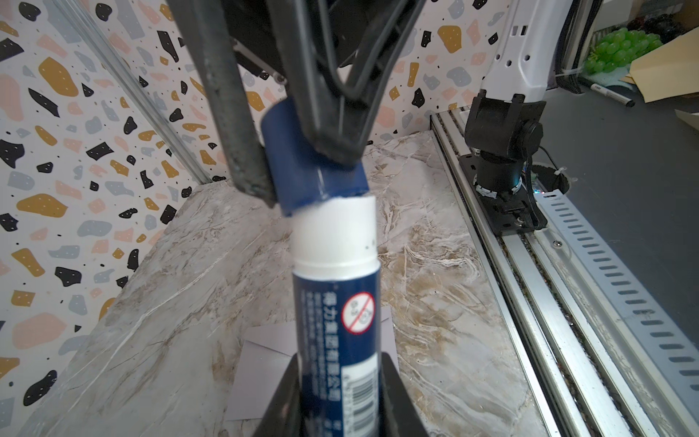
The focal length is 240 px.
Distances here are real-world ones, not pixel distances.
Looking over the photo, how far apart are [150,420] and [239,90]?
17.41 inches

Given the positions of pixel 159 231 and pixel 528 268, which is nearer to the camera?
pixel 528 268

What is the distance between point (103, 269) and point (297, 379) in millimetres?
674

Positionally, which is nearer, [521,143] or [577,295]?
[577,295]

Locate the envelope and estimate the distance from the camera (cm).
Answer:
(265, 363), 33.5 cm

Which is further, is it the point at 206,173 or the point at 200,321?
the point at 206,173

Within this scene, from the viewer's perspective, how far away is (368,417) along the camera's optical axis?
0.067 metres

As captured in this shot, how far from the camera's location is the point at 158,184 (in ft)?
2.197

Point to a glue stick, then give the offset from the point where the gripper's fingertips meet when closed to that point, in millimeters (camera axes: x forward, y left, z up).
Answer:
(336, 325), offset (-33, 1, 29)

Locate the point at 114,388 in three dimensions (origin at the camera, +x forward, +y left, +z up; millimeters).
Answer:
(374, 355, -226)

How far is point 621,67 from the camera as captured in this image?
20.59 inches

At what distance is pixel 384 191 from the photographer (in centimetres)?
50.5

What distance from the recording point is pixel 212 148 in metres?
0.749

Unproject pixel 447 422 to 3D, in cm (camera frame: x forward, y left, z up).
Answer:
(24.5, -10.3, -18.0)

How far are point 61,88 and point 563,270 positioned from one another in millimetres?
929

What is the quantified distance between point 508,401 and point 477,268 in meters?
0.149

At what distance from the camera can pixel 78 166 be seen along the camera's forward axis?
0.507 metres

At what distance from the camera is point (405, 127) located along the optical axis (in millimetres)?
676

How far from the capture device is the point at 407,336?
0.309m
